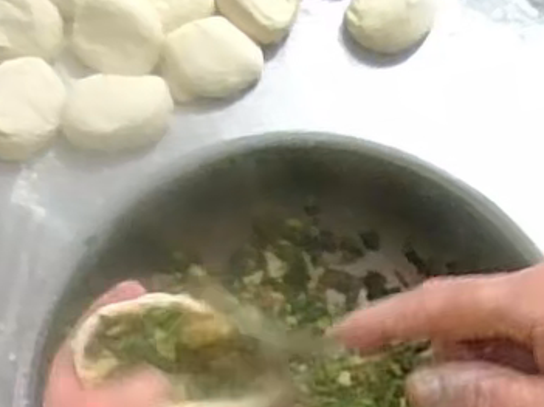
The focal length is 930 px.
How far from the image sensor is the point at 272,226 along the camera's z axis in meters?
0.511

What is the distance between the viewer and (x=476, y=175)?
0.553 meters

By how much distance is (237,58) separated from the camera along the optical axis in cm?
54.0

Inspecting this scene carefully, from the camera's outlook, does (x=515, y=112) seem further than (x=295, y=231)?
Yes

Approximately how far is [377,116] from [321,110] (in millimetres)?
33

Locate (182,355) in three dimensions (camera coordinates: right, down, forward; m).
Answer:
(-0.034, 0.058, 0.353)

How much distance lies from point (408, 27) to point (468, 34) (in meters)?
0.044

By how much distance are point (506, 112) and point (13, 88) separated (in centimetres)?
28.7

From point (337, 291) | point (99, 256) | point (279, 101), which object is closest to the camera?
point (99, 256)

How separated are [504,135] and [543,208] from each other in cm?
4.9

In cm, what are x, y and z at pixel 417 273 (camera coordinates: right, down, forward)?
(7.8, 3.8, 50.1)

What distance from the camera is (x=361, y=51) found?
1.832ft

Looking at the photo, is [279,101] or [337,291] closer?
[337,291]

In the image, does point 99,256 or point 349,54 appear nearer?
point 99,256

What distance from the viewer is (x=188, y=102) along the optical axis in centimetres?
54.8

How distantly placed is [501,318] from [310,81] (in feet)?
0.924

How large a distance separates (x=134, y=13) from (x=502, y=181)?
236 mm

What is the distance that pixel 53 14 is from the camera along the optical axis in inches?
21.97

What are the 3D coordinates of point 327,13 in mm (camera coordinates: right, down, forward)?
(33, -112, 561)

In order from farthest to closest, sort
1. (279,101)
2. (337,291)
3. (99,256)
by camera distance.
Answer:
(279,101) → (337,291) → (99,256)

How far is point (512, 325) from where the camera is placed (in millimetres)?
301

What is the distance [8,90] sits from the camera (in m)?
0.529

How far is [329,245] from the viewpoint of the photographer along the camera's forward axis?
0.507 m
